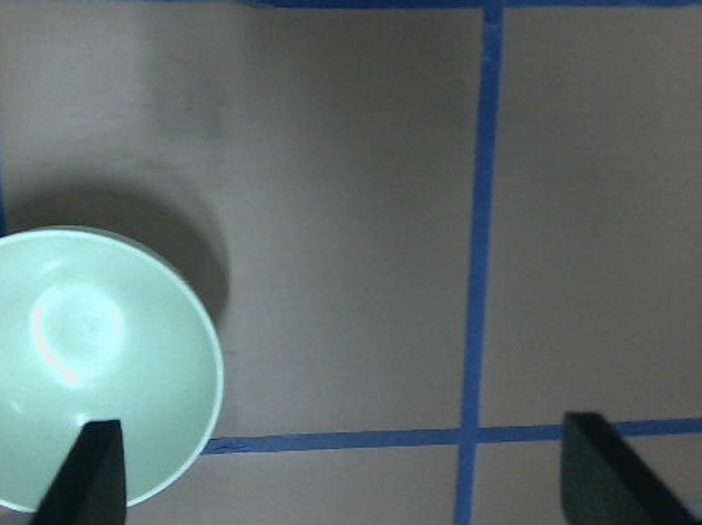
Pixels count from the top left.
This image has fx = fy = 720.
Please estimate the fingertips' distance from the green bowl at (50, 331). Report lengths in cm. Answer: 23.3 centimeters
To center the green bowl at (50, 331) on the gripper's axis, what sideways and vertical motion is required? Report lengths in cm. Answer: 12.9 centimeters left, 4.1 centimeters down
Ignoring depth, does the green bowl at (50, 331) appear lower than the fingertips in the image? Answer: no
